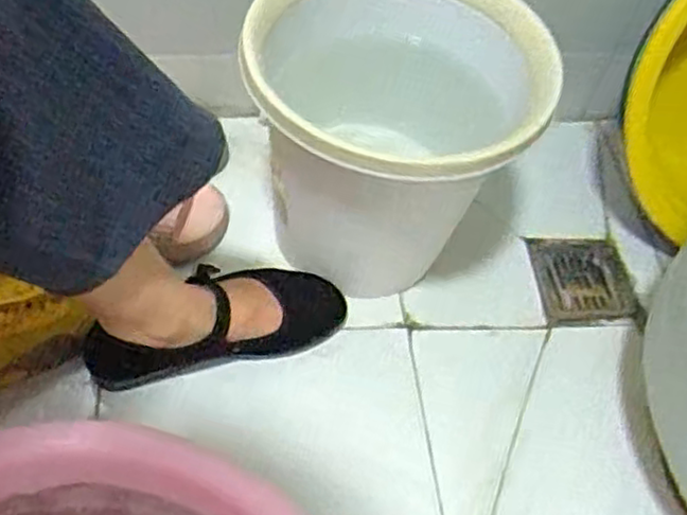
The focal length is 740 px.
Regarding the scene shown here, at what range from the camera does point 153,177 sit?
1.460 feet

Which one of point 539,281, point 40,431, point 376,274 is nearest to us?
point 40,431

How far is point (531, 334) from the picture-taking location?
770mm

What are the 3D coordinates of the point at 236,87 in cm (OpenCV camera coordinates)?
(-11.7, -18.6, 80.8)

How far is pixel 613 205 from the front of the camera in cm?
87.3

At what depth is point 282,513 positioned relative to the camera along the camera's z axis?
0.48 m

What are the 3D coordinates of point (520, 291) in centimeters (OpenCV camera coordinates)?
(18.3, 3.6, 79.5)

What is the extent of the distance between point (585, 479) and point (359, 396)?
0.22 meters

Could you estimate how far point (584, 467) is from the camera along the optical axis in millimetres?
704

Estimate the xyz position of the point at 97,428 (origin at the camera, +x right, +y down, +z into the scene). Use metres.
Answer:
(-0.170, 0.118, 0.499)

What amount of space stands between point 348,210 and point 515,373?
23.8 centimetres

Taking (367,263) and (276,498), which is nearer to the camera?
(276,498)

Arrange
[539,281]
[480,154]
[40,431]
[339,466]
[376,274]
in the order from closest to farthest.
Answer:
[40,431] < [480,154] < [339,466] < [376,274] < [539,281]

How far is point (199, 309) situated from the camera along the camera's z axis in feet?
2.00

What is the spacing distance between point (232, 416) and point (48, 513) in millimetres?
193

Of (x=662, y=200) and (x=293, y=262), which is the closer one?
(x=293, y=262)

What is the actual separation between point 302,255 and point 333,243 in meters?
0.04

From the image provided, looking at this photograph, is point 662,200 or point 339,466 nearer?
point 339,466

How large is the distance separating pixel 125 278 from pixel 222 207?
0.727 ft

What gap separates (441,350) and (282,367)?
6.37 inches

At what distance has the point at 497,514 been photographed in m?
0.67

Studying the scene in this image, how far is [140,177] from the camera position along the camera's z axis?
438 mm

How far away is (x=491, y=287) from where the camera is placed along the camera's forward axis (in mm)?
792
